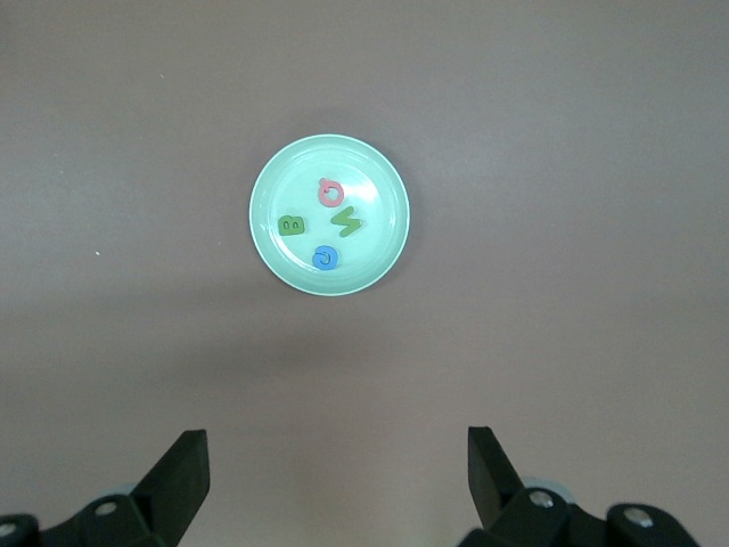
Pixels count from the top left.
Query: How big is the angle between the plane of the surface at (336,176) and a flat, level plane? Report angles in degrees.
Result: 2 degrees
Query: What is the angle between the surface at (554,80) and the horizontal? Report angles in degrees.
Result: 0 degrees
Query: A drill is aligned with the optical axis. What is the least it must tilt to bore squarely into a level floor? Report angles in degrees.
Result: 8 degrees
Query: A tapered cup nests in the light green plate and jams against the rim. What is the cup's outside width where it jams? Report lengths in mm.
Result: 188mm
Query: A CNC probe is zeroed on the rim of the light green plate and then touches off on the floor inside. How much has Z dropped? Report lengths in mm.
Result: 16mm
